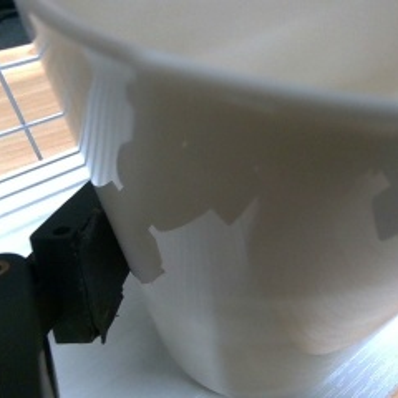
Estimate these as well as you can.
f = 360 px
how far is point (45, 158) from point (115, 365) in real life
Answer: As the crow flies, point (115, 365) to point (45, 158) is 10.2 cm.
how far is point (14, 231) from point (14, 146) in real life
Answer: As the crow flies, point (14, 146) to point (14, 231) is 5.6 cm.
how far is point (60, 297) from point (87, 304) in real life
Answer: As the crow flies, point (87, 304) to point (60, 297) is 0.6 cm.
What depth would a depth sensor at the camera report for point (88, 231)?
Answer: Along the camera's viewing axis, point (88, 231) is 7.8 cm out.
